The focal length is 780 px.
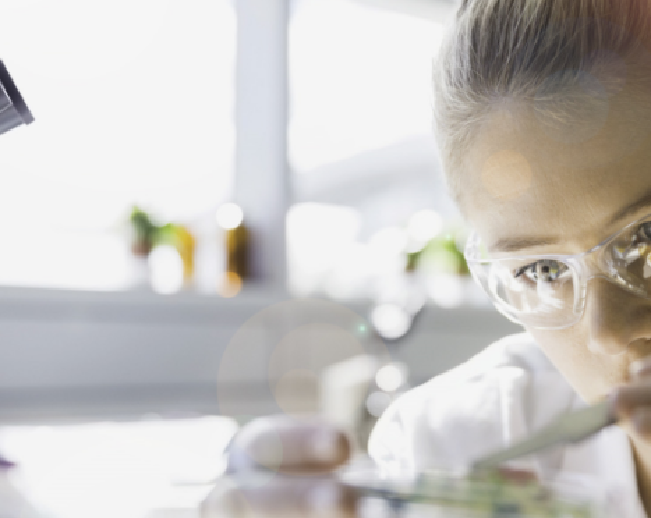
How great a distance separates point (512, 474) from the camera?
21cm

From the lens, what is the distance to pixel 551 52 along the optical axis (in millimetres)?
273

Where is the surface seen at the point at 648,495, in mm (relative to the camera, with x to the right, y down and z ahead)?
(107, 78, 247)

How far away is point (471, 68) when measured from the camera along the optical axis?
11.7 inches

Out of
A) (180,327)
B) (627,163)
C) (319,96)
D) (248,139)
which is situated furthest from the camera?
(180,327)

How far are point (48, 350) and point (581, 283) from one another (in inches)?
29.6

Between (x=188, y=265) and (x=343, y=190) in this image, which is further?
(x=188, y=265)

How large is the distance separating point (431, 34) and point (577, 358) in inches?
5.5

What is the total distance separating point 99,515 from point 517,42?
249 mm

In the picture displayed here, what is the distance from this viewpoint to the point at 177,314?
138 cm

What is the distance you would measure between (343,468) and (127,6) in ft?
0.74

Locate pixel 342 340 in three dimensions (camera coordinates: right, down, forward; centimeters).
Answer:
(1, 3, 32)

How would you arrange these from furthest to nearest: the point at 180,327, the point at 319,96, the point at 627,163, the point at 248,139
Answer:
the point at 180,327, the point at 248,139, the point at 319,96, the point at 627,163

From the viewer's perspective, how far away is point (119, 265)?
3.53 ft

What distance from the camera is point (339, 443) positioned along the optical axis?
21 centimetres

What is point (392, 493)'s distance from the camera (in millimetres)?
199

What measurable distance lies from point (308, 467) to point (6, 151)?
199 millimetres

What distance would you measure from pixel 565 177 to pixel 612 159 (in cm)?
2

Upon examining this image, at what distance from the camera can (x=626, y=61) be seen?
0.86 ft

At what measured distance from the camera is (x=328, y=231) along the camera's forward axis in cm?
33

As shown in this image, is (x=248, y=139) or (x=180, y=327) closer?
(x=248, y=139)

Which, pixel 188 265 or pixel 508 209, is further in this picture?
pixel 188 265

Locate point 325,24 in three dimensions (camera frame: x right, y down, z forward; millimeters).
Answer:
(0, -96, 325)
